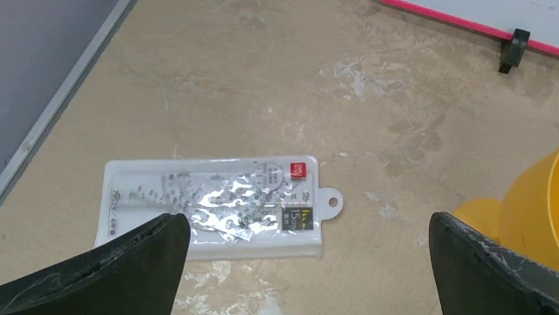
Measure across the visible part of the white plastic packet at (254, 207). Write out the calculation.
Real span ≈ 19.3 cm
Endpoints: (100, 212), (342, 205)
Span in the image = √((342 - 100)² + (212 - 205)²) = 242 px
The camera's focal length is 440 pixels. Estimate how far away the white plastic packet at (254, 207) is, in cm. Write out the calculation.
Distance = focal length · real span / span in the image = 440 · 19.3 / 242 = 35.1 cm
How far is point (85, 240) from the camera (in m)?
0.337
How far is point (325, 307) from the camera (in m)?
0.332
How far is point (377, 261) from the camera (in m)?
0.344
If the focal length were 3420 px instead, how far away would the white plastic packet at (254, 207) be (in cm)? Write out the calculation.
Distance = focal length · real span / span in the image = 3420 · 19.3 / 242 = 272.8 cm
